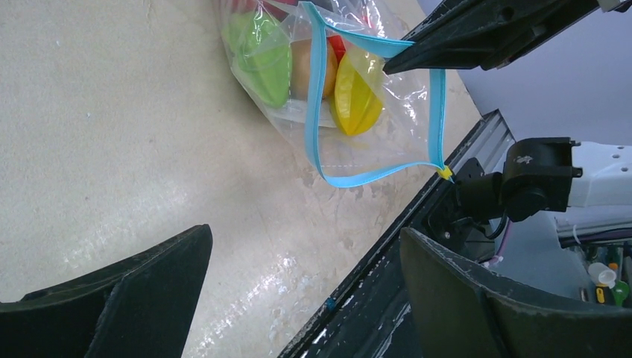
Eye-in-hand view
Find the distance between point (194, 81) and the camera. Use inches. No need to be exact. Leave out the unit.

11

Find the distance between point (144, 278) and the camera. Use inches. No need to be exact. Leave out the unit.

4

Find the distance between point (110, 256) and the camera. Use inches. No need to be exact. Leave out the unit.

9

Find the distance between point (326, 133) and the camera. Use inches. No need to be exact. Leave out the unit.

14

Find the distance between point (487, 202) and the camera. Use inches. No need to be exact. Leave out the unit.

17

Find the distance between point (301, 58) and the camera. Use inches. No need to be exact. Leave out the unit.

11

